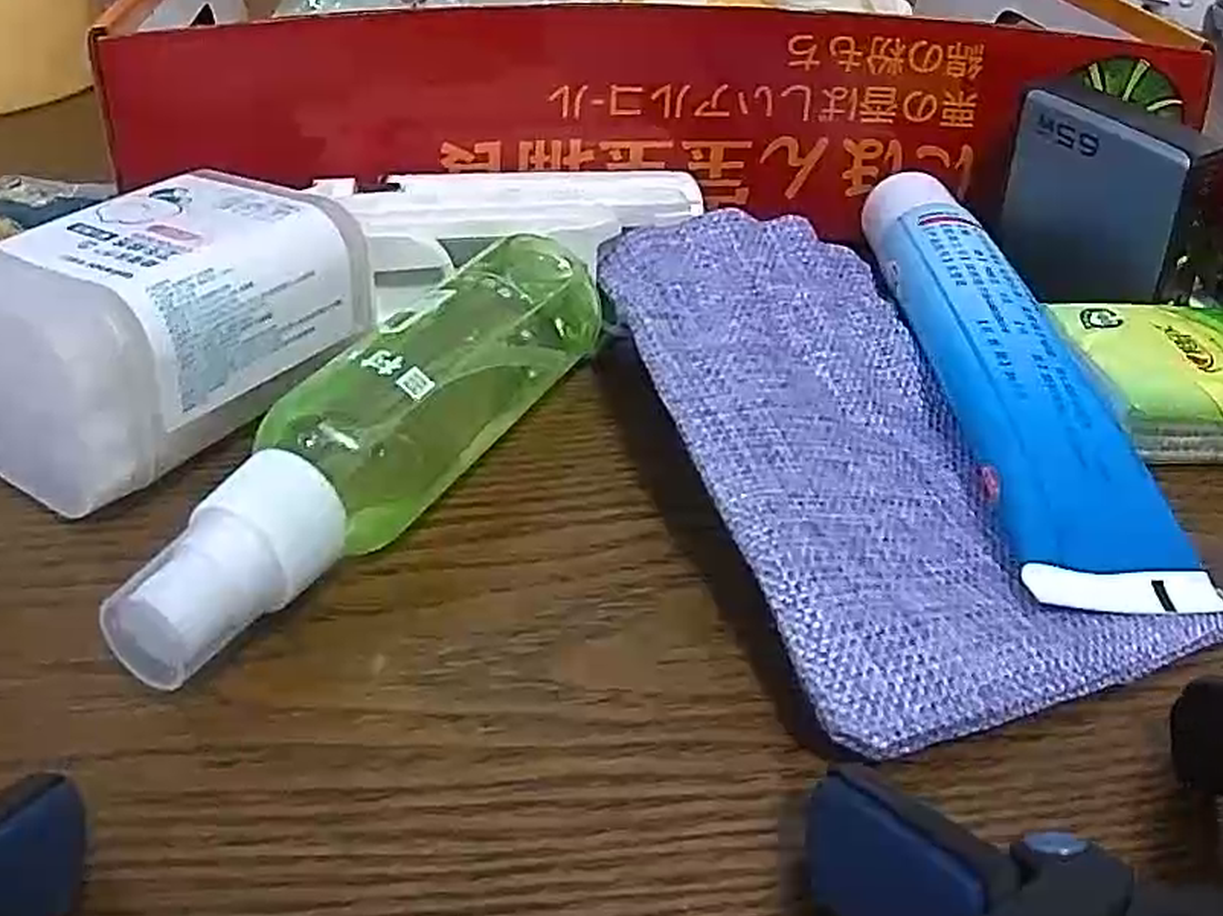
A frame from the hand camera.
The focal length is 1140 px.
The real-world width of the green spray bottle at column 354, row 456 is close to 3 centimetres.
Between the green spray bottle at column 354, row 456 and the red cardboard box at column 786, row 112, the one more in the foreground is the green spray bottle.
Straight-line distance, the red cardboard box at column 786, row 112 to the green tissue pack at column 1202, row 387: 13 centimetres.
